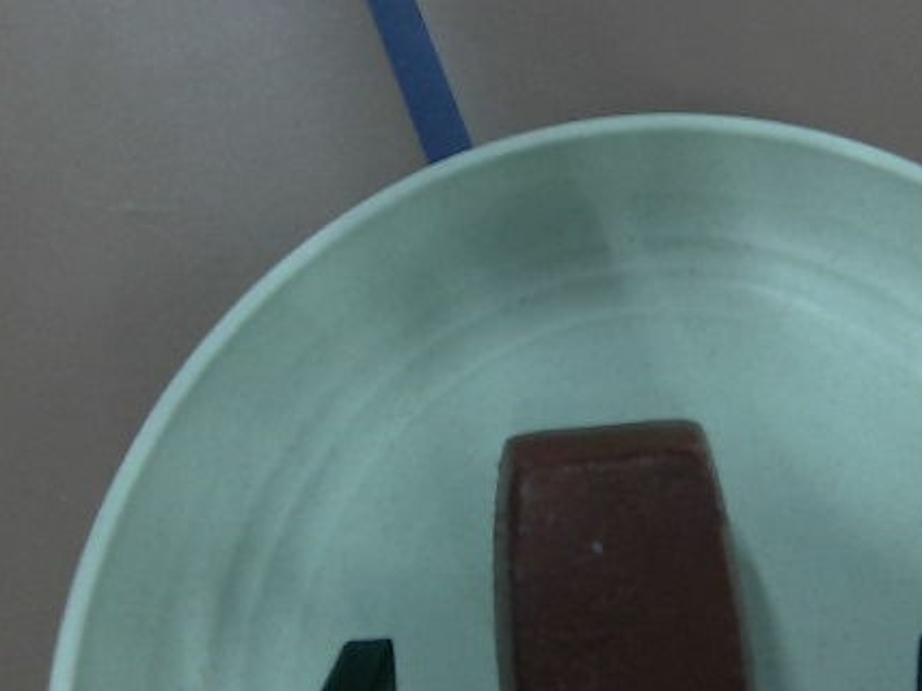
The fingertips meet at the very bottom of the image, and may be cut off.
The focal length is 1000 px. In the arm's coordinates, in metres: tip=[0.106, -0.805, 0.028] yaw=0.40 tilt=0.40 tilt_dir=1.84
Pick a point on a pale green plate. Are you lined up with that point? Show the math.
Pale green plate: at (849, 357)
Spot straight below the gripper: (651, 672)
Gap right in the image ~ 0.042 m
Gap up in the image ~ 0.055 m
Image right, in the arm's axes = (cos(yaw), sin(yaw)) = (cos(0.40), sin(0.40)) = (0.921, 0.389)
Image up, in the arm's axes = (-sin(yaw), cos(yaw)) = (-0.389, 0.921)
Move = gap right * image right + gap up * image up = 0.042 * (0.921, 0.389) + 0.055 * (-0.389, 0.921) = (0.017, 0.067) m
Goal = tip + move = (0.106, -0.805) + (0.017, 0.067) = (0.123, -0.738) m
Distance to move = sqrt(0.017**2 + 0.067**2) = 0.069 m
Lined up (within 0.02 m)? 0.069 >= 0.02, so no
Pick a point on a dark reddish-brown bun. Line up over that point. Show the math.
Dark reddish-brown bun: at (627, 612)
Spot straight below the gripper: (651, 672)
Gap right in the image ~ -0.006 m
Gap up in the image ~ 0.009 m
Image right, in the arm's axes = (cos(yaw), sin(yaw)) = (cos(0.40), sin(0.40)) = (0.921, 0.389)
Image up, in the arm's axes = (-sin(yaw), cos(yaw)) = (-0.389, 0.921)
Move = gap right * image right + gap up * image up = -0.006 * (0.921, 0.389) + 0.009 * (-0.389, 0.921) = (-0.009, 0.006) m
Goal = tip + move = (0.106, -0.805) + (-0.009, 0.006) = (0.097, -0.799) m
Distance to move = sqrt((-0.009)**2 + 0.006**2) = 0.011 m
Lined up already (within 0.02 m)? 0.011 < 0.02, so yes
